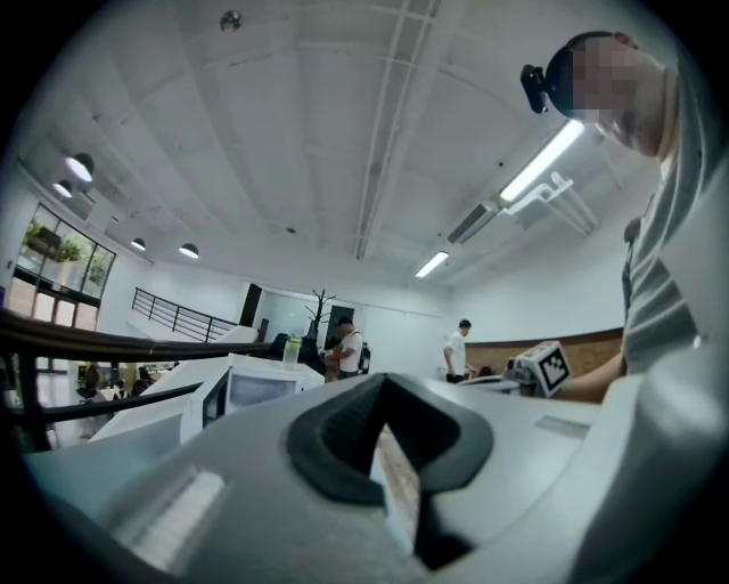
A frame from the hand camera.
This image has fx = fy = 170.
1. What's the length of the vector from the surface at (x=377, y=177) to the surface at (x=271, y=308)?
542 centimetres
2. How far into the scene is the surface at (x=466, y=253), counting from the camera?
360 centimetres
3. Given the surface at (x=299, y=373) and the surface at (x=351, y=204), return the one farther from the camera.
the surface at (x=351, y=204)
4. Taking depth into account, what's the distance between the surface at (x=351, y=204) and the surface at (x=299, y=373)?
329 centimetres
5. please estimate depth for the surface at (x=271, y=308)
559 centimetres
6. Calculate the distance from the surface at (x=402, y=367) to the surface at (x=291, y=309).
415 centimetres
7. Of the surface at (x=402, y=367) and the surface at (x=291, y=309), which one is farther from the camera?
the surface at (x=291, y=309)
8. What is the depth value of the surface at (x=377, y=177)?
248 centimetres
